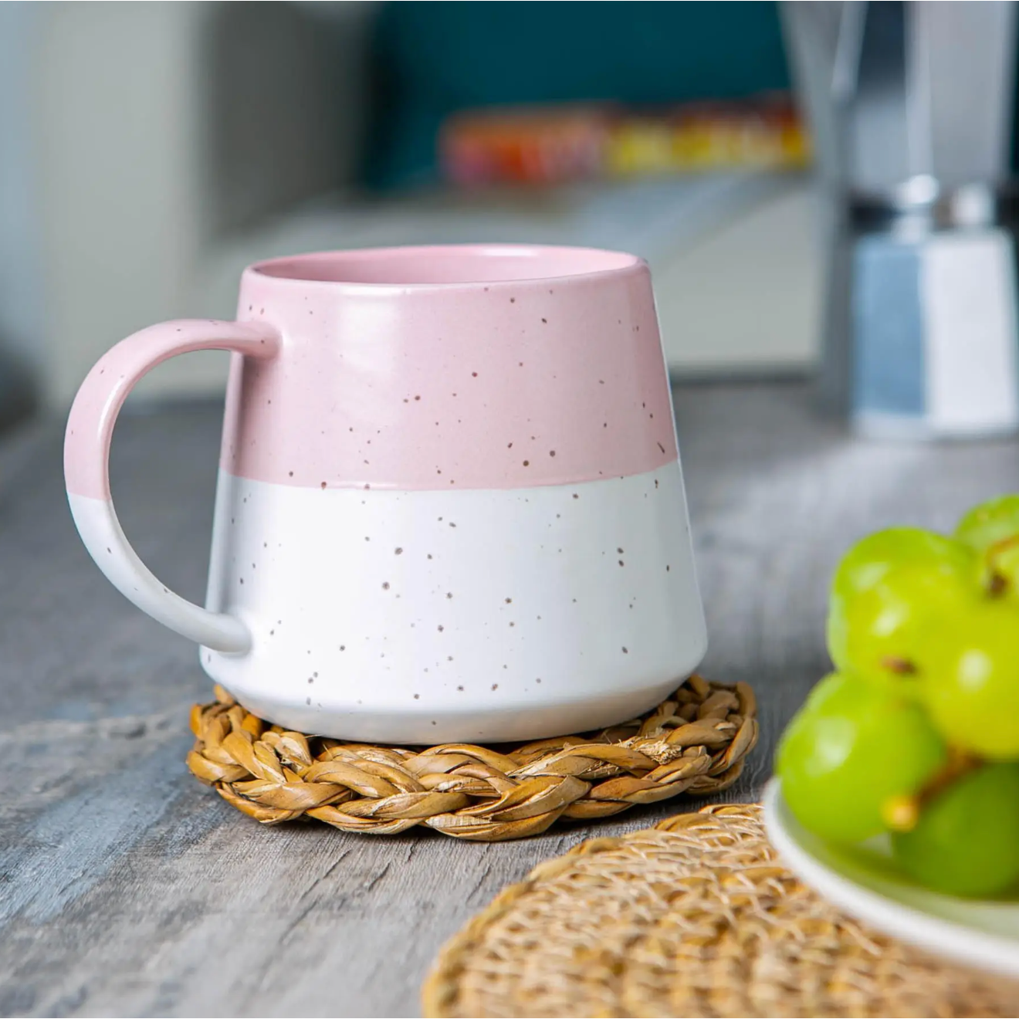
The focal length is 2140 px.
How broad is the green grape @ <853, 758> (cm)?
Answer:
about 2.6 cm
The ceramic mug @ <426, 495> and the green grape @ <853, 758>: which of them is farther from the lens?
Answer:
the ceramic mug
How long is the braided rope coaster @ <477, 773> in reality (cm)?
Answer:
about 10.7 cm
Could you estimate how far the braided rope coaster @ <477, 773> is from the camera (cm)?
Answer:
about 41.2 cm
